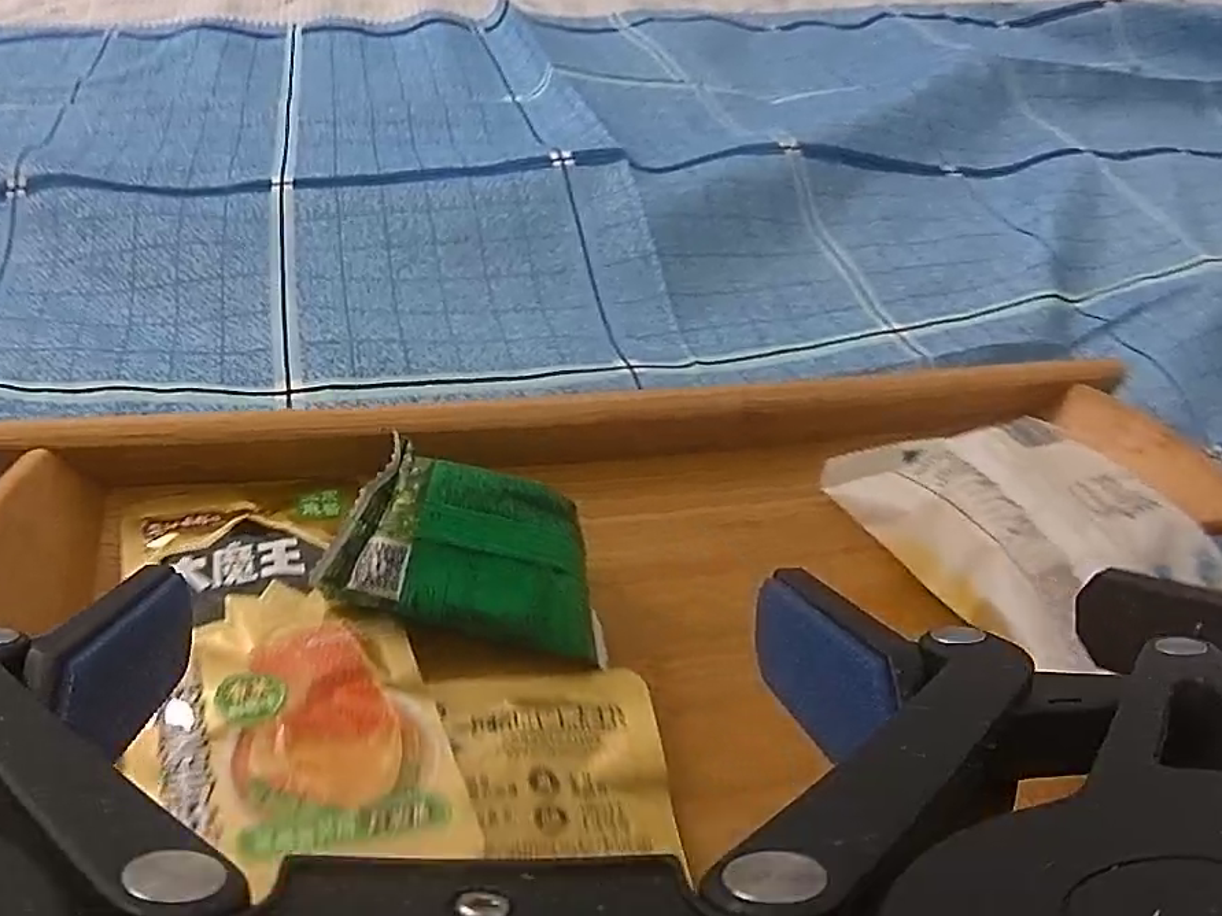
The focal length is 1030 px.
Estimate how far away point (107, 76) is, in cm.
48.1
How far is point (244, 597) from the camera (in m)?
0.23
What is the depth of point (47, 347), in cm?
31.4
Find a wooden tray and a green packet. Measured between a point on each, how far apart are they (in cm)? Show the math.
Wooden tray: at (696, 492), depth ≈ 27.4 cm
Green packet: at (460, 547), depth ≈ 22.8 cm
Gap across the image ≈ 6.3 cm
Depth gap = 27.4 - 22.8 = 4.6 cm
Straight-line distance = √(gap across the image² + depth gap²) = √(6.3² + 4.6²) = 7.8 cm
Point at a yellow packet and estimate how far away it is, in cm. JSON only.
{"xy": [558, 758], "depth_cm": 20.5}
